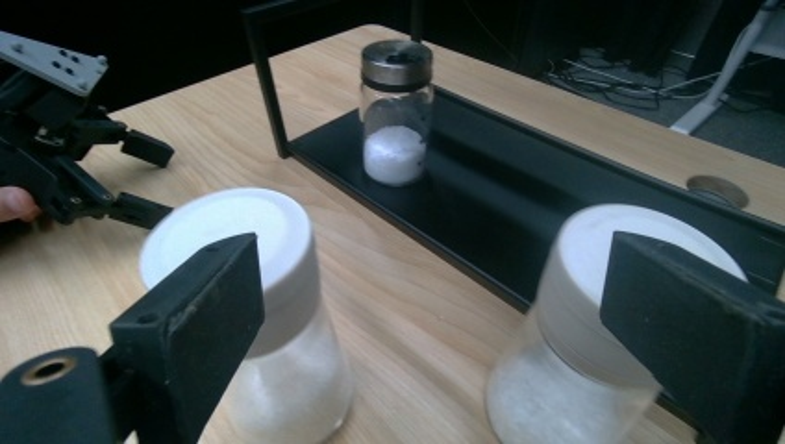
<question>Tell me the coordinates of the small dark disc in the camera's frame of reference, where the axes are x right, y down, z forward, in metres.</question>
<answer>(0.283, -0.027, 0.352)</answer>
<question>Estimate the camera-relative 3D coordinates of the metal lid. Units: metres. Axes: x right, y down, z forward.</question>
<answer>(0.002, -0.104, 0.269)</answer>
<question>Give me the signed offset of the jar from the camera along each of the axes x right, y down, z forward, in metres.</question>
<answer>(0.049, 0.020, 0.097)</answer>
